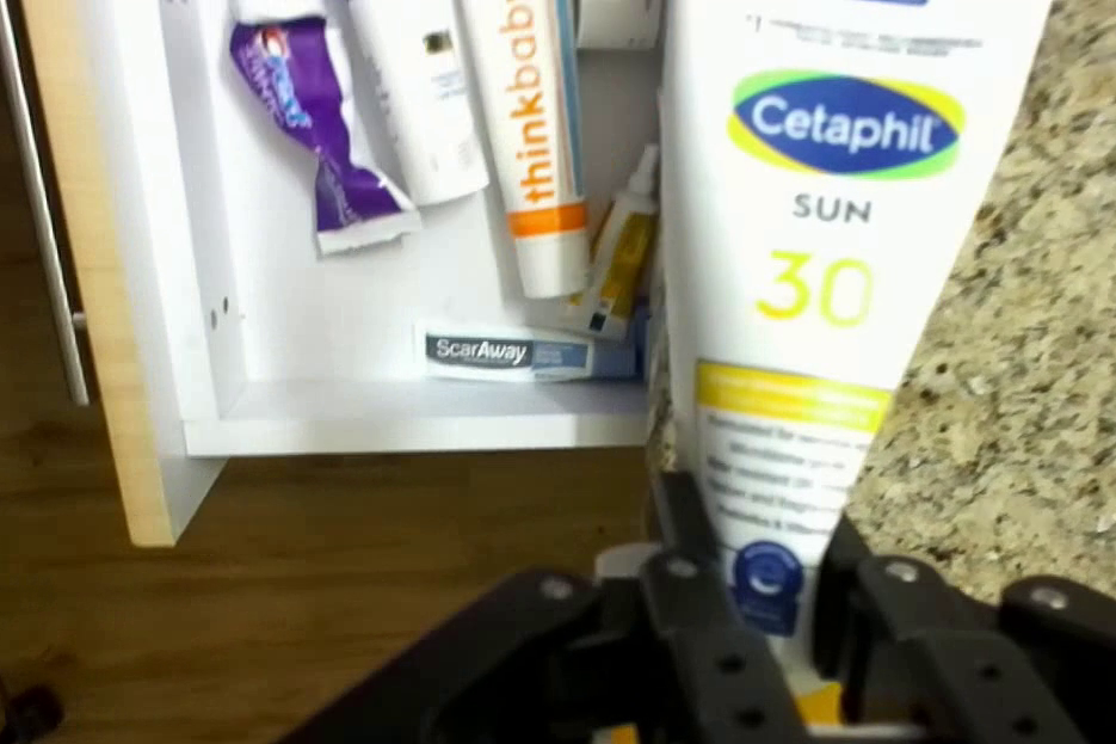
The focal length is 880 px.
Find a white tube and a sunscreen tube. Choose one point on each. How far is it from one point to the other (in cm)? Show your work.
White tube: at (435, 157), depth ≈ 37.3 cm
Sunscreen tube: at (547, 121), depth ≈ 37.3 cm
Gap across the image ≈ 5.0 cm
Depth gap = 37.3 - 37.3 = 0.0 cm
Straight-line distance = sqrt(gap across the image^2 + depth gap^2) = sqrt(5.0^2 + 0.0^2) = 5.0 cm
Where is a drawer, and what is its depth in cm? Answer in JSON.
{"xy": [250, 332], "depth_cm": 42.4}
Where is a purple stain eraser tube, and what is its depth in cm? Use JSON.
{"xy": [287, 40], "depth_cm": 36.0}
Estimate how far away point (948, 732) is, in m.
0.094
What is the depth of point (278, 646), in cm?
137.6
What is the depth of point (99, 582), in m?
1.281
